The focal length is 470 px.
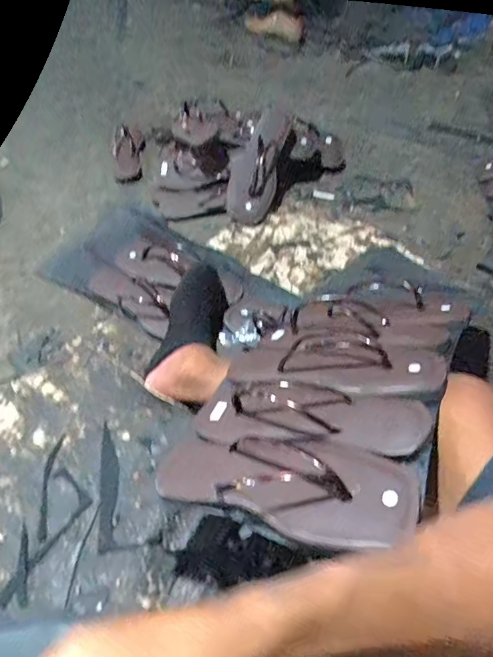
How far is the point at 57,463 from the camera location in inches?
25.55

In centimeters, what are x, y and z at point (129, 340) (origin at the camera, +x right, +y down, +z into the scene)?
(-19.4, 2.1, 78.3)

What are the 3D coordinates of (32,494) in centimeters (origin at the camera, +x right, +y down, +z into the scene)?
(-28.2, 21.8, 61.9)

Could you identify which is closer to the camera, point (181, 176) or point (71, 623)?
point (71, 623)

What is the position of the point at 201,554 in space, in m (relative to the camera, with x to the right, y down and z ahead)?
(-0.055, 0.275, 0.572)

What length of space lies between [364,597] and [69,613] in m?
0.418

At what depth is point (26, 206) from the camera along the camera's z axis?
1.024 m

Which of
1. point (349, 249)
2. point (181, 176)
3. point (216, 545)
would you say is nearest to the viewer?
point (216, 545)

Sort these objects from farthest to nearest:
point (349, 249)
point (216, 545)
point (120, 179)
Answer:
point (120, 179) > point (349, 249) > point (216, 545)

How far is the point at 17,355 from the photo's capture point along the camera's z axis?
0.779 meters

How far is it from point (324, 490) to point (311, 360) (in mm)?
182

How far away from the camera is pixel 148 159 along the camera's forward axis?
1.244m

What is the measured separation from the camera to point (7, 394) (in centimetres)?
71.8

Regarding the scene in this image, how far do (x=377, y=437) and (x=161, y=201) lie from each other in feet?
2.694

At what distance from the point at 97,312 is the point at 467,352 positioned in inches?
24.38

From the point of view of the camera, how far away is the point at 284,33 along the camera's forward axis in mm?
1930

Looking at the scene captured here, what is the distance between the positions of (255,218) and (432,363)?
1.883 feet

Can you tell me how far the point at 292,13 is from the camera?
1738mm

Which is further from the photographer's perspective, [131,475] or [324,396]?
[131,475]

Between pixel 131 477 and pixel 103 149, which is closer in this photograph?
pixel 131 477

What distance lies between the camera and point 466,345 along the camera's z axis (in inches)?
29.34

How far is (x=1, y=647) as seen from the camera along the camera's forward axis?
50.3 cm

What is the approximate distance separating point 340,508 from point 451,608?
0.133 metres
